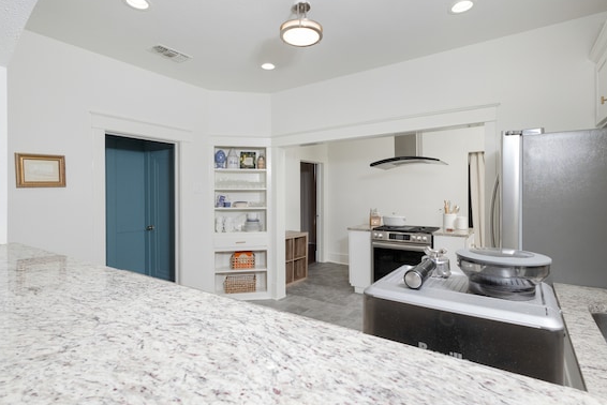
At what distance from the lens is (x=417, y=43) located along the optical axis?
8.51ft

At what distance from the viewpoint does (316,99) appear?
3.57 m

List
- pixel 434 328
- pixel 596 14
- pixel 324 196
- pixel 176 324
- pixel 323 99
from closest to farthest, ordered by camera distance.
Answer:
pixel 176 324 < pixel 434 328 < pixel 596 14 < pixel 323 99 < pixel 324 196

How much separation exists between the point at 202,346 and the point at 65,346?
0.22 metres

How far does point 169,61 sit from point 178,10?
0.92m

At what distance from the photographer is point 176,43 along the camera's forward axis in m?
2.60

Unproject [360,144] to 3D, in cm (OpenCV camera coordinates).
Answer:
(110, -112, 583)

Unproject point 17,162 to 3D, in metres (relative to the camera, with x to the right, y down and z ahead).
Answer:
(-2.20, -0.31, 2.37)

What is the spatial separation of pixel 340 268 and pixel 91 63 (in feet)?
15.4

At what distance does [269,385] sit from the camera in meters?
0.39

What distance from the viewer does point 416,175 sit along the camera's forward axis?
527 cm

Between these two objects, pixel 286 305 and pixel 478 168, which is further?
pixel 478 168

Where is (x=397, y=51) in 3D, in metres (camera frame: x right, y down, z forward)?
(0.86, -1.37, 2.75)

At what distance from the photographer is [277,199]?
3.99 meters

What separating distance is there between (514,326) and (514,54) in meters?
2.40

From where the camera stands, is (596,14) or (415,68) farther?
(415,68)

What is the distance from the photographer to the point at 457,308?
1.09 metres

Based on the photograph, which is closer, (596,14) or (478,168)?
(596,14)

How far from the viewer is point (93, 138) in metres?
2.81

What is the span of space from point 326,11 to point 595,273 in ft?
7.31

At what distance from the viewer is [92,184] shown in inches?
111

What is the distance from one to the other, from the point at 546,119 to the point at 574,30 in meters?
0.65

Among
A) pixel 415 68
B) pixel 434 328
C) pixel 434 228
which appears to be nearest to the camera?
pixel 434 328
